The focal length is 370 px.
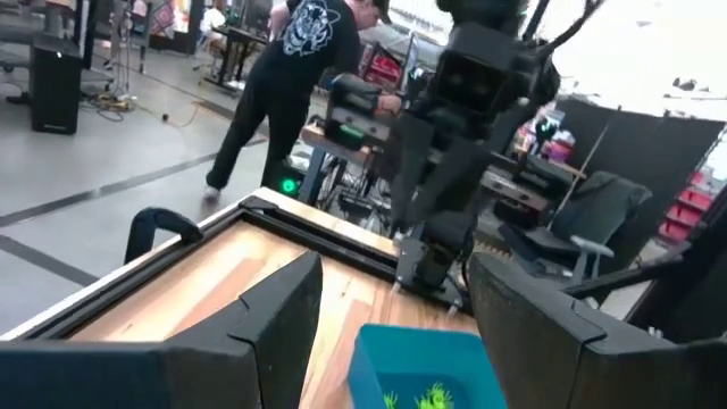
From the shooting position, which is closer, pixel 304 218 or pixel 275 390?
pixel 275 390

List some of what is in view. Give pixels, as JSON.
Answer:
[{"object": "dark shirt", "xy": [289, 78]}]

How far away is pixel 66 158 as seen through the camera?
2.475 meters

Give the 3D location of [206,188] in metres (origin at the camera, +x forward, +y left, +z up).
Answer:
(2.831, 1.232, 0.150)

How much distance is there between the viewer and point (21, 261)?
1.548 m

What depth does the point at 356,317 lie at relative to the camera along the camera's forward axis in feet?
1.783

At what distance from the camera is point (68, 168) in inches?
93.18

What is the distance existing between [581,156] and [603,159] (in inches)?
9.85

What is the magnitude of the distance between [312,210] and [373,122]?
561mm

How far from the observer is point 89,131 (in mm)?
2993

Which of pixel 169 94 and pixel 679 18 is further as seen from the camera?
pixel 169 94

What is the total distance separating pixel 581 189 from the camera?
8.520 feet

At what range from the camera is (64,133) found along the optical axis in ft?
9.135

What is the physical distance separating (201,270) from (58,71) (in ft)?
10.078

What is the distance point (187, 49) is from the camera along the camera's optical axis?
18.389ft

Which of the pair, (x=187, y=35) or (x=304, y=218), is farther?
(x=187, y=35)

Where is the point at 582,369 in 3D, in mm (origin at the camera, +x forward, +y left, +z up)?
(60, -36, -27)

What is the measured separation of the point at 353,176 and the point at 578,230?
66.34 inches
